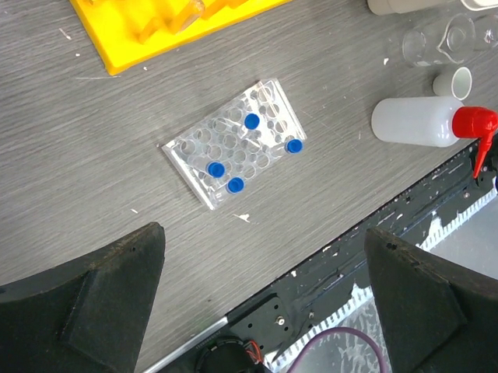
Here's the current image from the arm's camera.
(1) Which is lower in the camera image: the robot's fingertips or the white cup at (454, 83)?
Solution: the robot's fingertips
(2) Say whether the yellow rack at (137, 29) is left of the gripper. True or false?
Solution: true
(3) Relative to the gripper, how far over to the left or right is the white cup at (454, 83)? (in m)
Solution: 0.261 metres to the right
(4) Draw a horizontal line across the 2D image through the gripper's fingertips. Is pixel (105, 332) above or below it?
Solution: below
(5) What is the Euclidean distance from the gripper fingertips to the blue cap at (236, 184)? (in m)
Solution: 0.148 metres
